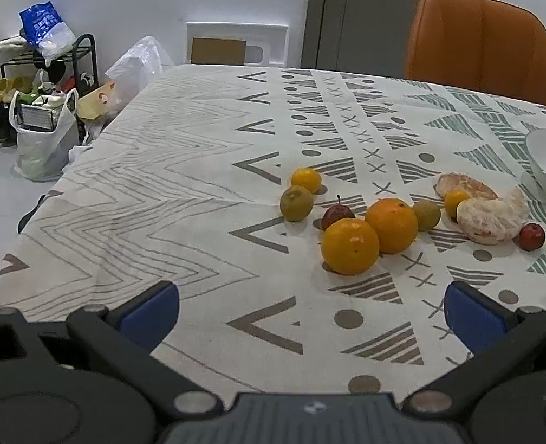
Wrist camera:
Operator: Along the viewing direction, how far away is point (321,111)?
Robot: 18.8 inches
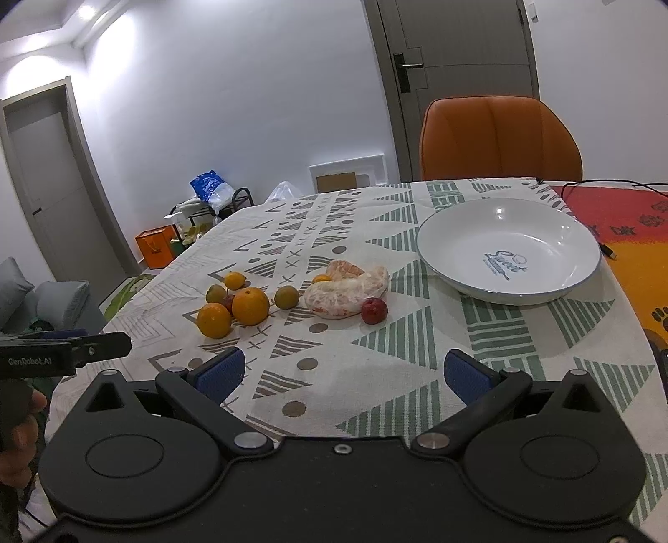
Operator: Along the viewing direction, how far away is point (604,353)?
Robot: 7.3 inches
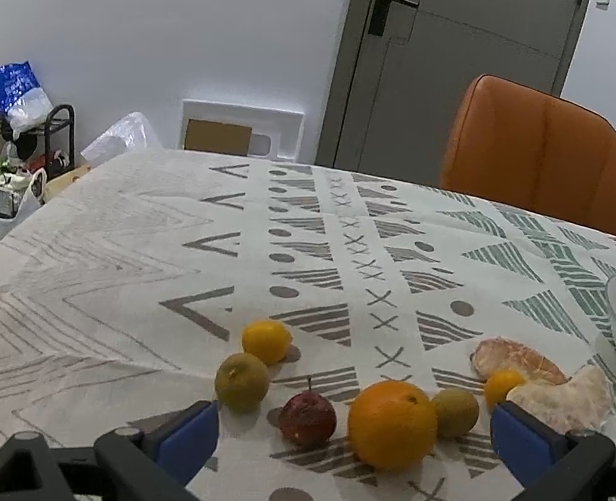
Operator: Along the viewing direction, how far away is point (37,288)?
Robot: 10.1 inches
